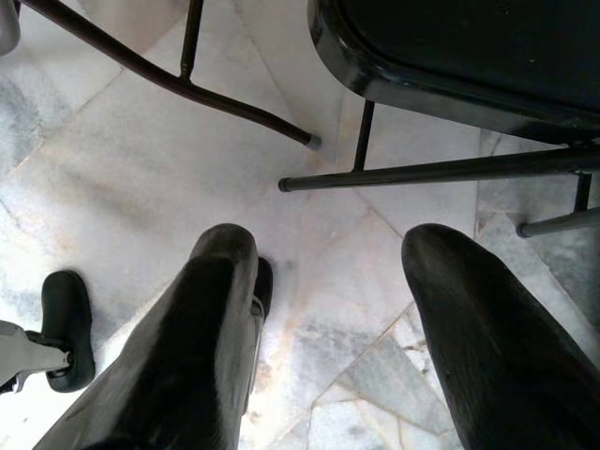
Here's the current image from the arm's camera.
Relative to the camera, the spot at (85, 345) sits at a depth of 611 mm.
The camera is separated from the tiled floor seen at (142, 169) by 645 mm.
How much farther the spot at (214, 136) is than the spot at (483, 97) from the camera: 442 mm.
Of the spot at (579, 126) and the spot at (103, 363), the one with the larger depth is the spot at (103, 363).
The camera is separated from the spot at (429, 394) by 641 mm.
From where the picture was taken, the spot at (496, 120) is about 229 mm away.
